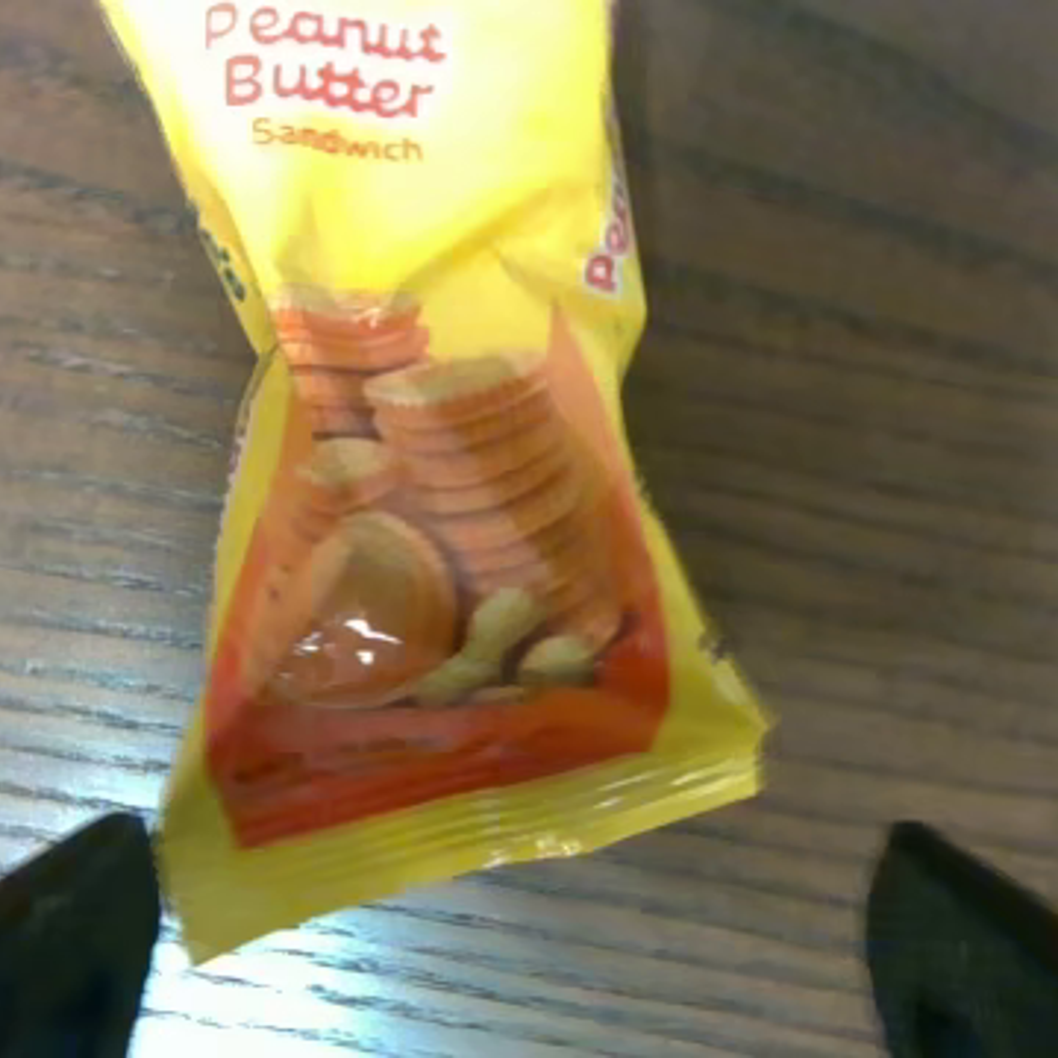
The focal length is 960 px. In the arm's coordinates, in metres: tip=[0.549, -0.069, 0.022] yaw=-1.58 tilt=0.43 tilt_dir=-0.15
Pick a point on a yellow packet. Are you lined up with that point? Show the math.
Yellow packet: pixel (477, 706)
Where the gripper would land: (498, 867)
Gap right in the picture ≈ -0.002 m
Gap up in the picture ≈ 0.018 m
Picture right, in the arm's axes = (cos(yaw), sin(yaw)) = (cos(-1.58), sin(-1.58)) = (-0.009, -1.000)
Picture up, in the arm's axes = (-sin(yaw), cos(yaw)) = (1.000, -0.009)
Move = gap right * picture right + gap up * picture up = -0.002 * (-0.009, -1.000) + 0.018 * (1.000, -0.009) = (0.018, 0.002) m
Goal = tip + move = (0.549, -0.069) + (0.018, 0.002) = (0.567, -0.067) m
Distance to move = sqrt(0.018^2 + 0.002^2) = 0.018 m
Lined up (within 0.02 m)? 0.018 < 0.02, so yes
